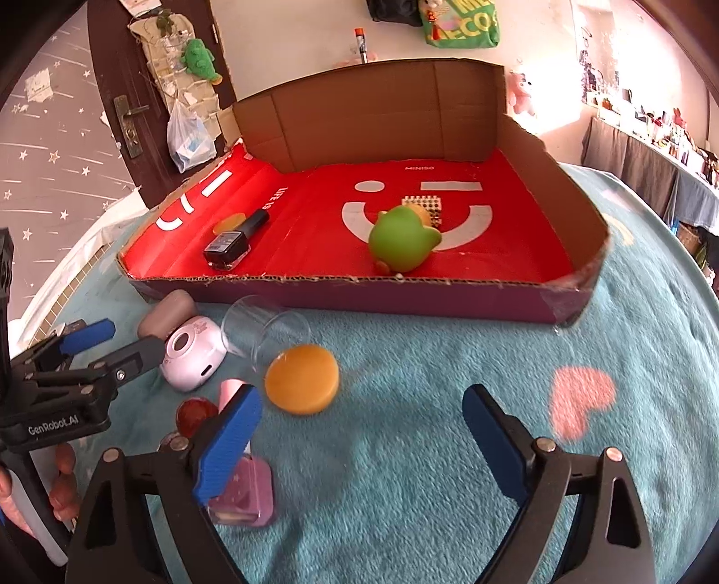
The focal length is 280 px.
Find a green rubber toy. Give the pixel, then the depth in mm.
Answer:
(402,245), 163 mm

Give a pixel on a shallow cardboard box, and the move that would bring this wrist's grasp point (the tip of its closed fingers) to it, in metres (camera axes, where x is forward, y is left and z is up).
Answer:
(360, 294), offset (0.013, 0.001, 0.045)

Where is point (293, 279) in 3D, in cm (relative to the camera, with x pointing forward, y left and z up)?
(13.5, 3.4, 1.6)

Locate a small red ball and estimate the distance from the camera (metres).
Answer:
[196,416], 0.116 metres

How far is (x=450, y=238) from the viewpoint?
19.8 cm

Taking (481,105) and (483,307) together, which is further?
(481,105)

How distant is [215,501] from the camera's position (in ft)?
0.286

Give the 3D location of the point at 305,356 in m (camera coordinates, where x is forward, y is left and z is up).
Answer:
(0.134, 0.027, -0.022)

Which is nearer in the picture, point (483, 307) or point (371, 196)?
point (483, 307)

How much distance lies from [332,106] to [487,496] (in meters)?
0.396

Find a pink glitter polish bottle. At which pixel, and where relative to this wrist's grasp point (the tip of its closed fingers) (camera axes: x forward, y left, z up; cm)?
[245,488], offset (-3.7, 5.0, -3.8)

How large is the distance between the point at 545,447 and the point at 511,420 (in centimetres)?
1.7

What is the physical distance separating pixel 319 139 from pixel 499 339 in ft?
1.087

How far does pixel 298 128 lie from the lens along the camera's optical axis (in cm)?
30.5

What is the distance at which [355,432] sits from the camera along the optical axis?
121 millimetres

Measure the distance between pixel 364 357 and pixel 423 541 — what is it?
99mm

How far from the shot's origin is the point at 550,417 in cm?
10.4

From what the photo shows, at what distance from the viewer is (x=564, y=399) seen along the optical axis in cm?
10.8

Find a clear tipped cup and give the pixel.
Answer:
[265, 330]

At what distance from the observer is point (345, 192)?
276 millimetres

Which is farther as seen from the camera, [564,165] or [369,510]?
[564,165]

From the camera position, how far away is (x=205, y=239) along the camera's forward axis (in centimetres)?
25.3

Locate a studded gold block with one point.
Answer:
(427,203)
